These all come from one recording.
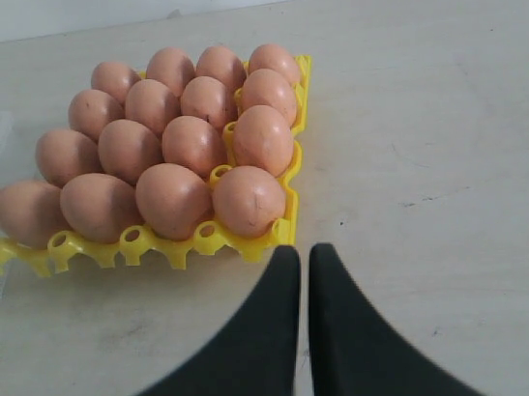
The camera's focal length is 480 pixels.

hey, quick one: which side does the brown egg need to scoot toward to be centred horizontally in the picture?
right
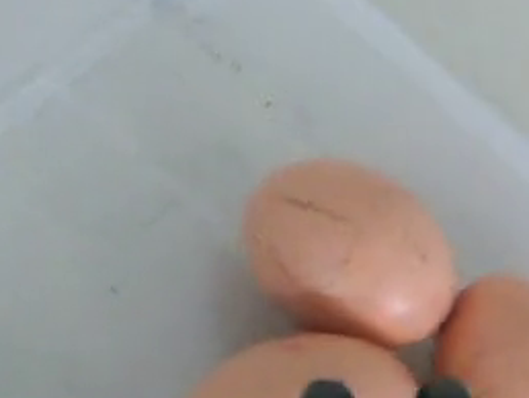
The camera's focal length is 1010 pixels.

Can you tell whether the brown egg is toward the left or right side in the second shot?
right
